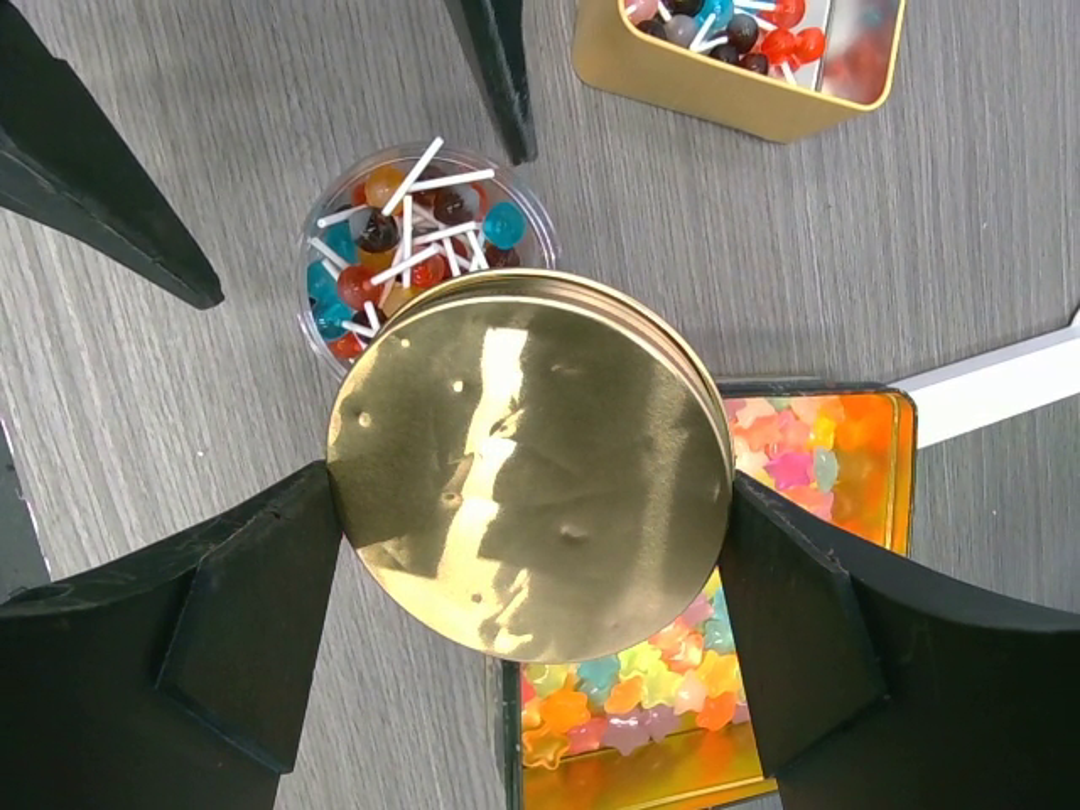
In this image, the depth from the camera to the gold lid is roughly five inches.
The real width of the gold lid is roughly three inches.
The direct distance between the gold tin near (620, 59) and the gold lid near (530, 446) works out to seven inches.
